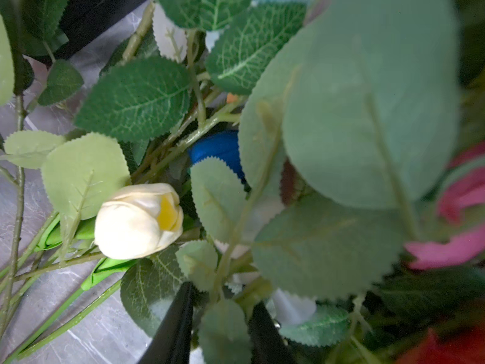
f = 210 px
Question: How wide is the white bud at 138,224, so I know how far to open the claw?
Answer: Edge to edge, the white bud at 138,224 spans 1.6 inches.

